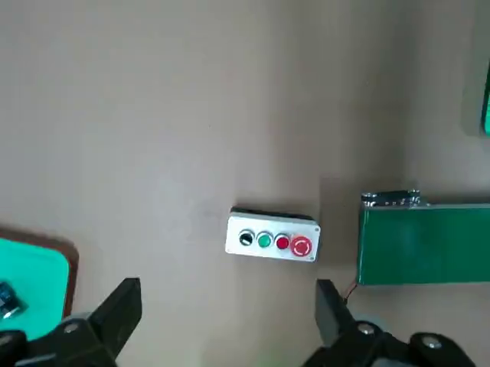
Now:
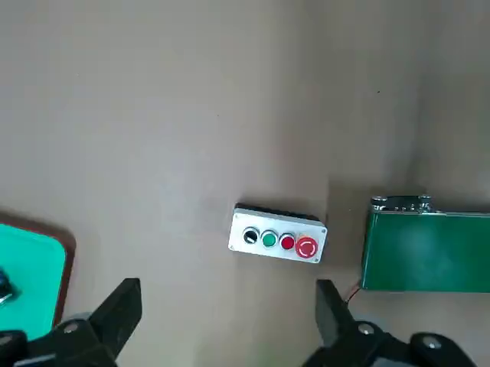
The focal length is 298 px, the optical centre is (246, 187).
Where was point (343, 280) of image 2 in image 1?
[340, 278]
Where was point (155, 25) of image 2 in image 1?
[144, 40]
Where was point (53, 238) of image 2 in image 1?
[56, 251]
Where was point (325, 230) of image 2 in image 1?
[318, 229]
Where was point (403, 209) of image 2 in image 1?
[394, 203]
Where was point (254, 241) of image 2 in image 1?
[250, 243]
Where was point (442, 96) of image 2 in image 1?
[425, 93]
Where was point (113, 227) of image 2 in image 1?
[113, 237]
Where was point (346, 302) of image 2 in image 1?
[345, 299]
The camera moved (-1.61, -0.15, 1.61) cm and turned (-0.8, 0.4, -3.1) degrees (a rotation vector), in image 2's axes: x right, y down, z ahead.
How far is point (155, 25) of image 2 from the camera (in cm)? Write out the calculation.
Match in image 1: (144, 40)
Lens distortion: small
Corrected for the turn = (144, 40) rotated by (0.8, -0.4, 3.1) degrees = (149, 29)
Disparity in x = 149 - 155 = -6 px, too small to triangulate
Depth: about 51.8 cm
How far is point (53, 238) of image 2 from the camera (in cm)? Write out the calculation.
Match in image 1: (56, 251)
Lens distortion: small
Corrected for the turn = (56, 251) rotated by (0.8, -0.4, 3.1) degrees = (50, 237)
Disparity in x = 50 - 53 = -3 px, too small to triangulate
Depth: about 56.3 cm
